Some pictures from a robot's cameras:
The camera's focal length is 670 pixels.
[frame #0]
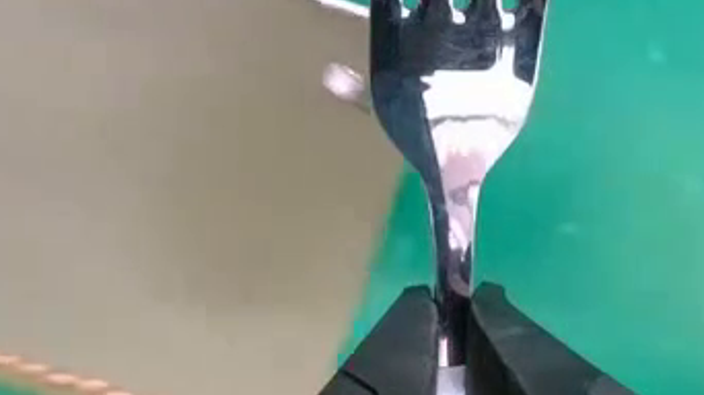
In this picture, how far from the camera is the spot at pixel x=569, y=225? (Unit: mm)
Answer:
158 mm
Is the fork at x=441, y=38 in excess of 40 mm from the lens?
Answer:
yep
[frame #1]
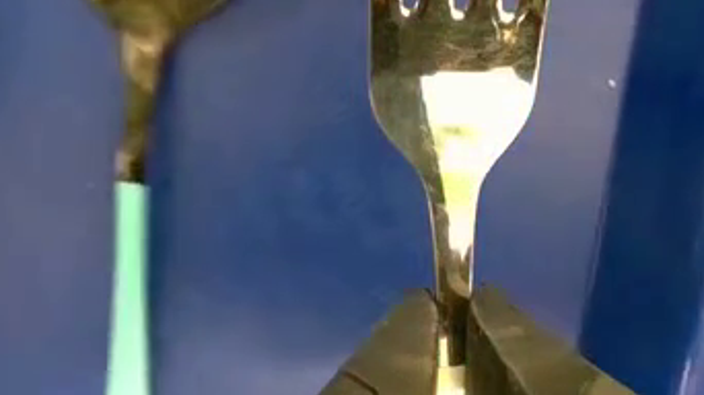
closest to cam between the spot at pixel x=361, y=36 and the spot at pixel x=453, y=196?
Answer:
the spot at pixel x=453, y=196
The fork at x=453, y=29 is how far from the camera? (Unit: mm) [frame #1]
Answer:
102 mm
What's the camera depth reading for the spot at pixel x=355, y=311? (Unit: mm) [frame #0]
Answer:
153 mm
